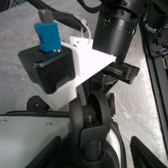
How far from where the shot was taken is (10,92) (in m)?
0.420

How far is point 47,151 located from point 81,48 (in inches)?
3.10

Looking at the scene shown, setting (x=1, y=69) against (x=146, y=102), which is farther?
(x=1, y=69)

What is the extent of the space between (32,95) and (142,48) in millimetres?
413

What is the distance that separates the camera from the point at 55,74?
7.4 cm

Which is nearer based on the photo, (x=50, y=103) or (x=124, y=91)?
(x=50, y=103)

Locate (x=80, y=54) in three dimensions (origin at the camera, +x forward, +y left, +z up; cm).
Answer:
(7.7, 0.2, 2.3)

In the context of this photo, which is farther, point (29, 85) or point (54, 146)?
point (29, 85)

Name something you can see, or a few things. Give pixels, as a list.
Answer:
- black spinner wheel (98, 104)

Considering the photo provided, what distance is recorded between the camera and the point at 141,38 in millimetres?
273

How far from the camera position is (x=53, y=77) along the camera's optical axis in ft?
0.243

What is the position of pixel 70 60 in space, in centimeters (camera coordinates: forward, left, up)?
(7.5, 1.0, 1.7)

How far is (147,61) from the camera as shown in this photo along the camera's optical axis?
26.3 cm

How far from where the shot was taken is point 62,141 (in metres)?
0.120

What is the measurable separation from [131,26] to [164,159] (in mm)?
327

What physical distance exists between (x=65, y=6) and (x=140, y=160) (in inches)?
18.19

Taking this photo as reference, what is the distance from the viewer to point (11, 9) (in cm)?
46.1

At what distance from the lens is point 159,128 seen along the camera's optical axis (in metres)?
0.238
